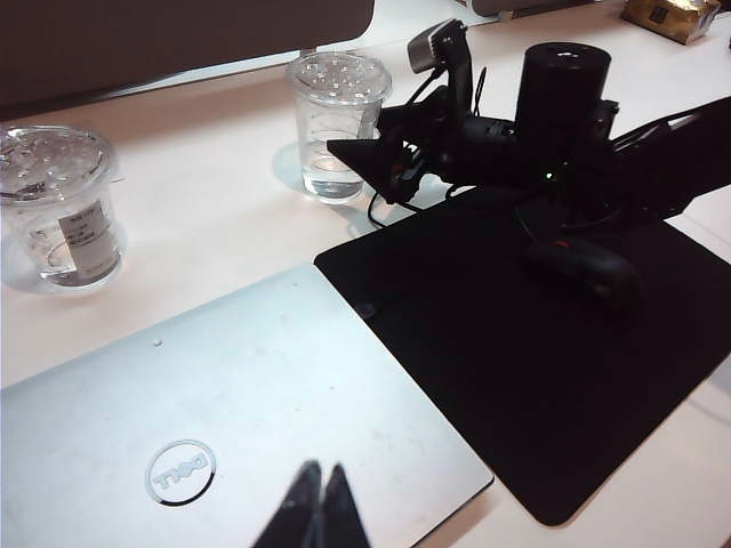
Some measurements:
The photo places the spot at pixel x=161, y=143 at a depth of 22.6 inches.
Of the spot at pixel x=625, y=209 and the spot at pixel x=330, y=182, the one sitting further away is the spot at pixel x=330, y=182.
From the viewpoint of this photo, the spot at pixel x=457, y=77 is 16.6 inches away.
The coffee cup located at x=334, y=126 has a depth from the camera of 18.4 inches.
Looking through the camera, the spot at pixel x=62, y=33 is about 21.0 inches away.
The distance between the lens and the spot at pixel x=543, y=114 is 15.6 inches.
